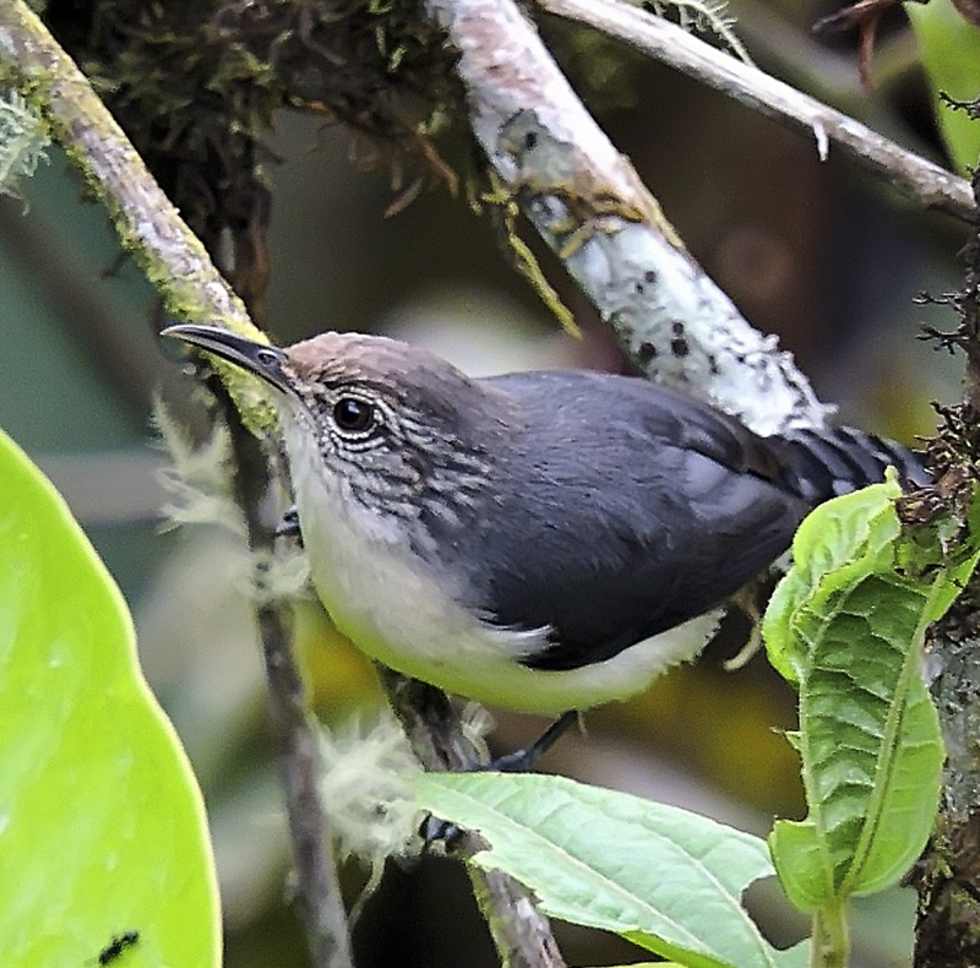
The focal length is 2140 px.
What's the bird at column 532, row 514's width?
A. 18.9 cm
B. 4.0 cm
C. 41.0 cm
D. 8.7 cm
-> B
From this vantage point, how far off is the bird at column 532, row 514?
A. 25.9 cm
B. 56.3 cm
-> A
